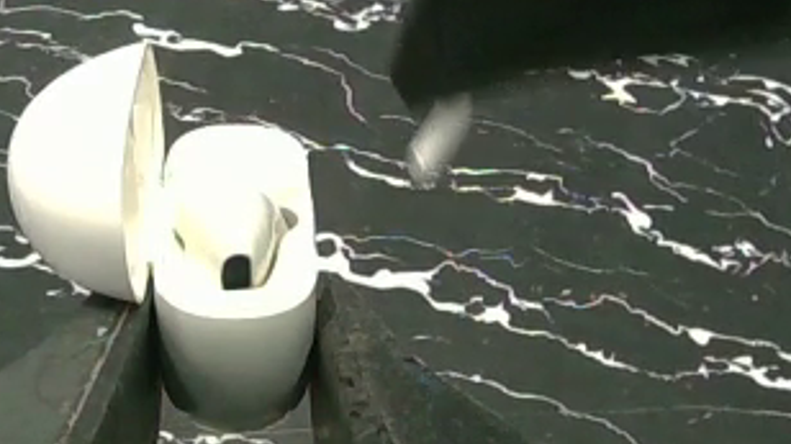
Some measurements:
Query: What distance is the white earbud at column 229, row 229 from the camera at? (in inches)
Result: Roughly 5.0 in from the viewpoint.
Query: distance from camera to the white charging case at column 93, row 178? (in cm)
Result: The depth is 11.7 cm.
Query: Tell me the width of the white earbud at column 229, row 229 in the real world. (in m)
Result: I'd put it at 0.014 m.
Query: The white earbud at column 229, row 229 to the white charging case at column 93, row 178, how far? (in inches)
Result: approx 0.8 in
